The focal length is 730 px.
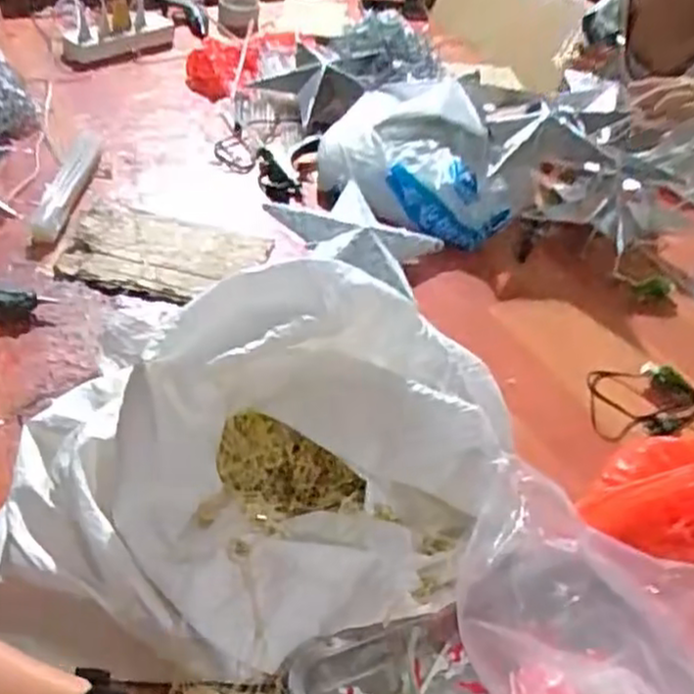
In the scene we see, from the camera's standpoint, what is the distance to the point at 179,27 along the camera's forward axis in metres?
1.604

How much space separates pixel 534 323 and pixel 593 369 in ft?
0.345

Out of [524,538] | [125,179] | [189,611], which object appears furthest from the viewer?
[125,179]

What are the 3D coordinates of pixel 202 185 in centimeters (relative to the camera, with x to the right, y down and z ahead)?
(-22.6, -23.7, 115.5)

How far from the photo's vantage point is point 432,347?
26.30 inches

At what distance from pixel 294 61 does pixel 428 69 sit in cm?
24.3

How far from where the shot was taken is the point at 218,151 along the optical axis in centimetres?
126.8

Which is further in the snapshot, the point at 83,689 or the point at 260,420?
the point at 260,420

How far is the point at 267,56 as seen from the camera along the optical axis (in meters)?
1.435

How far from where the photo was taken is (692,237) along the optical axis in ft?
4.021

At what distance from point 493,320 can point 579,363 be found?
0.122 meters

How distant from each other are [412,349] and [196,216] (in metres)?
0.549

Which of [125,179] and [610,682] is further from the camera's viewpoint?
[125,179]

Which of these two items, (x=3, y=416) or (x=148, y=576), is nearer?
(x=148, y=576)

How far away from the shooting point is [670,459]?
72.4cm

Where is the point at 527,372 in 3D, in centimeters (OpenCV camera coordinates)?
(21.4, 3.9, 94.4)

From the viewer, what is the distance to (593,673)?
0.600 m

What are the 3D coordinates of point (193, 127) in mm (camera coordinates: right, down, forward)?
(-265, -356, 1288)

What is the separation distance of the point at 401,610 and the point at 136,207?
2.453 feet

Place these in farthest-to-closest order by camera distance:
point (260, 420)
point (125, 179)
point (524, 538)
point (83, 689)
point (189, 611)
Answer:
1. point (125, 179)
2. point (260, 420)
3. point (524, 538)
4. point (189, 611)
5. point (83, 689)

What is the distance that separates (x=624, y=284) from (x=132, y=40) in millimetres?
992

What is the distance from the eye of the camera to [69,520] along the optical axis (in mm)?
570

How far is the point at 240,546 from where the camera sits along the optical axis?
550 mm
